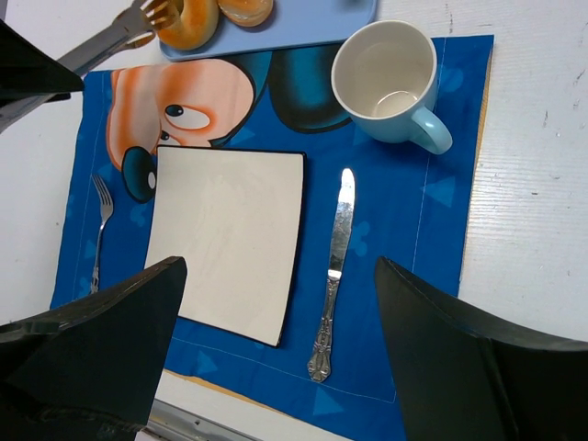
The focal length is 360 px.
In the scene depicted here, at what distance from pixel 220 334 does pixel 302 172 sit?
0.22 m

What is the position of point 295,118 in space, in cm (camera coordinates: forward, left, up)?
(41.9, -0.1, 12.5)

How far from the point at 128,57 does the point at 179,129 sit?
169mm

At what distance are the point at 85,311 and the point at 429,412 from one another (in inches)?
3.60

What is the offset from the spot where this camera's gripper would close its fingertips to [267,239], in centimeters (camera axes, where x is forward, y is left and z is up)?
(25.9, 2.4, 0.2)

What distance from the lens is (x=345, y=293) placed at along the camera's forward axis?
0.38m

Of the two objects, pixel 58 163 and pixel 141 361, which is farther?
pixel 58 163

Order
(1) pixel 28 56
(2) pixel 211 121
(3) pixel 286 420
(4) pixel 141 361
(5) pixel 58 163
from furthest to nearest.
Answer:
1. (5) pixel 58 163
2. (2) pixel 211 121
3. (3) pixel 286 420
4. (1) pixel 28 56
5. (4) pixel 141 361

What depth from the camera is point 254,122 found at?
0.44 meters

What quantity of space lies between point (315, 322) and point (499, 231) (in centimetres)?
20.2

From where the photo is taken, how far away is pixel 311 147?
0.41 m

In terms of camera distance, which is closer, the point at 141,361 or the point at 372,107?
the point at 141,361

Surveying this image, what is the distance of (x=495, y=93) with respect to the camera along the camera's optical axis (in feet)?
1.11

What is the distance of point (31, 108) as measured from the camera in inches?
14.29

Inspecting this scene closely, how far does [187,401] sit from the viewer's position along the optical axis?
1.478 feet

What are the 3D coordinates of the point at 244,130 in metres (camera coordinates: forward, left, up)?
(0.446, 0.061, 0.118)

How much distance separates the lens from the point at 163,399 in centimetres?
46.7

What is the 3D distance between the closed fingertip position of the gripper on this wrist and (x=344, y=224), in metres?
0.24

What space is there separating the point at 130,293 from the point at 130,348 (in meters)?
0.01

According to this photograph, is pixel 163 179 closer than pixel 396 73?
No

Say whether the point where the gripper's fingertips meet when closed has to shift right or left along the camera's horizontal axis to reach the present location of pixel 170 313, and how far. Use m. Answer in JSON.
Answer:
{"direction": "left", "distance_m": 0.039}

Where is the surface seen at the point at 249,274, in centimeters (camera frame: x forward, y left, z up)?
(41.6, 5.2, -5.6)

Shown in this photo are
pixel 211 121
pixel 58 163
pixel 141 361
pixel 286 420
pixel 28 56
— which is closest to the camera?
pixel 141 361

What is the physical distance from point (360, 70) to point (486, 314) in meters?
0.28

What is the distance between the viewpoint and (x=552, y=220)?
12.28 inches

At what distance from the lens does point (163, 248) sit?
468mm

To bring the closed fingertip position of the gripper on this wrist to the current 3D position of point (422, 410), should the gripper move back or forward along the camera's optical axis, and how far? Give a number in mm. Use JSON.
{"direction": "back", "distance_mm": 50}
